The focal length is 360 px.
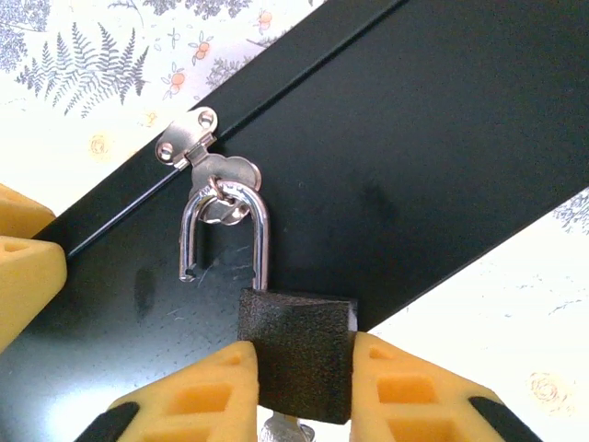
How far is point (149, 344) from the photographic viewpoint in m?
0.113

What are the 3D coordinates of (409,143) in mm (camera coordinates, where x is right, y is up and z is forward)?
(32, 22, 103)

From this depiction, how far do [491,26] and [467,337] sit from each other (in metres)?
0.210

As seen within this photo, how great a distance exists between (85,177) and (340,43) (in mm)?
314

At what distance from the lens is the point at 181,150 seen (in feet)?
0.363

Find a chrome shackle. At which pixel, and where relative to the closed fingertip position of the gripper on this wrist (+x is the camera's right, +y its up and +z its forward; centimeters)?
(259, 239), offset (-1.2, 3.0, 0.7)

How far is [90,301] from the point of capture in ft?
0.384

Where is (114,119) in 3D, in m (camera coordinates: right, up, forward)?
(-0.172, 0.096, 0.336)

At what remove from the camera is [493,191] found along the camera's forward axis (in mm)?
97

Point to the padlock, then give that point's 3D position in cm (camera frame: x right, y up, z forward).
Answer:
[299,354], at (0.1, -3.0, 8.2)

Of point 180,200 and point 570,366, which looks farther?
point 570,366

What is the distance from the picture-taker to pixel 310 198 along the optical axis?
0.107 metres

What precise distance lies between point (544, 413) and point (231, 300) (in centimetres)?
24.3

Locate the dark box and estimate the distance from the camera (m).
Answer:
(396,157), 0.104 m

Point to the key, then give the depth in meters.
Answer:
[285,425], 0.085 meters

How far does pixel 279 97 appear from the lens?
0.108m

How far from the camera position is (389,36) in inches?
4.10

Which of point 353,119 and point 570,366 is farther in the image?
point 570,366

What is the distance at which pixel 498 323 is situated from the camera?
0.798 ft

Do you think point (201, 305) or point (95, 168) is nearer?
point (201, 305)

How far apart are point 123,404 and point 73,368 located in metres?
0.073
